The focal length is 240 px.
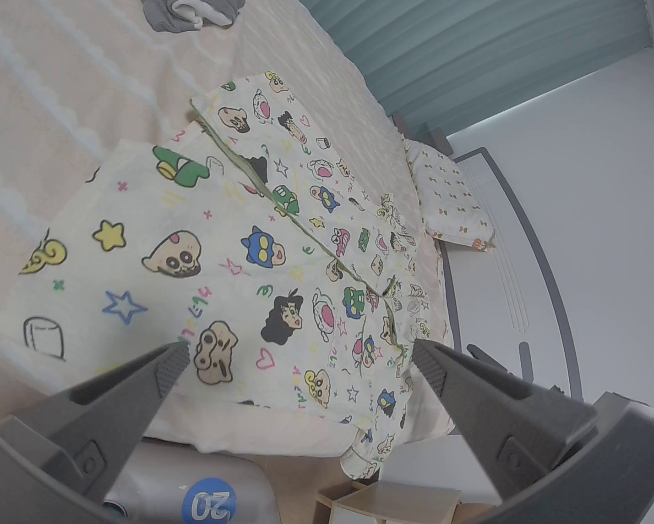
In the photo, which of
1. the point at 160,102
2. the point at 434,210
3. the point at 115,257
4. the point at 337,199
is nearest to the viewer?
the point at 115,257

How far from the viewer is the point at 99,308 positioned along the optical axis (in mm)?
112

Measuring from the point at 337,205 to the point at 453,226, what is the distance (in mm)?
775

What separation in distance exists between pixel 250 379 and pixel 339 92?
2.509ft

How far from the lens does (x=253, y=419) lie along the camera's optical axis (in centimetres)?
19.1

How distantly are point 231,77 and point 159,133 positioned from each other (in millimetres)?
158

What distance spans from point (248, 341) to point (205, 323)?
45 mm

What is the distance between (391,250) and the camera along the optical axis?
54.0cm

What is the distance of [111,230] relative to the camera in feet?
0.410

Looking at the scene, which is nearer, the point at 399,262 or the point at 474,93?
the point at 399,262

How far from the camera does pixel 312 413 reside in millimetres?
243

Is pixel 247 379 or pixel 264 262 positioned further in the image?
pixel 264 262

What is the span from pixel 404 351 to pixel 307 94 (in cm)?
54.9

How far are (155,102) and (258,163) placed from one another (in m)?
0.131

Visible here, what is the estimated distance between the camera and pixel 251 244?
0.741 ft

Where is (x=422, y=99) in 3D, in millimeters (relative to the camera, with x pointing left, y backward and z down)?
(-703, -1382, -1101)

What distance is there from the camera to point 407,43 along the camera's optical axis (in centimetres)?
105.2

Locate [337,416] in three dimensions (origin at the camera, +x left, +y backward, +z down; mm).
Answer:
(-16, -268, 189)

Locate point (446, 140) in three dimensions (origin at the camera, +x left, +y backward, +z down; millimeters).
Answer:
(-851, -1439, -806)

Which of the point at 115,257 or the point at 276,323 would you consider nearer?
the point at 115,257

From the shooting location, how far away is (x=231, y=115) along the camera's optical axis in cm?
23.5

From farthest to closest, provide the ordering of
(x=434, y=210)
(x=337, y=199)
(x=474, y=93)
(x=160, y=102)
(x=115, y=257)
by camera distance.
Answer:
(x=474, y=93), (x=434, y=210), (x=337, y=199), (x=160, y=102), (x=115, y=257)

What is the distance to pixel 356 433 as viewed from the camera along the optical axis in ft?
1.002
